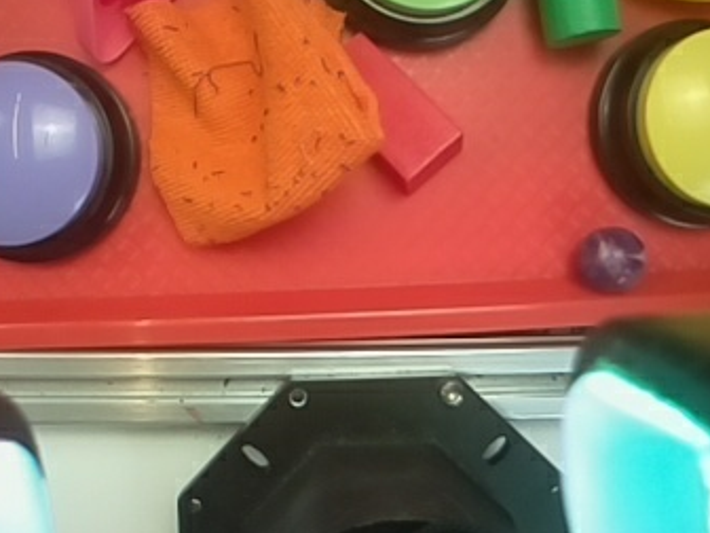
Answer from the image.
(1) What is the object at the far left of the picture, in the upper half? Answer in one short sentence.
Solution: It is a round, domed blue-purple push button with a black base.
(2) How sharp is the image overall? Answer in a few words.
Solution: Slightly soft and a bit blurry.
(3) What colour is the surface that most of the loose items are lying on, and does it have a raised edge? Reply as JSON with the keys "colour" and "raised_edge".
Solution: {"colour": "red", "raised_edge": true}
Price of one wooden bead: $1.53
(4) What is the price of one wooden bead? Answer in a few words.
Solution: $1.53
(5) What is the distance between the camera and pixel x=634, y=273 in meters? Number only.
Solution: 0.286
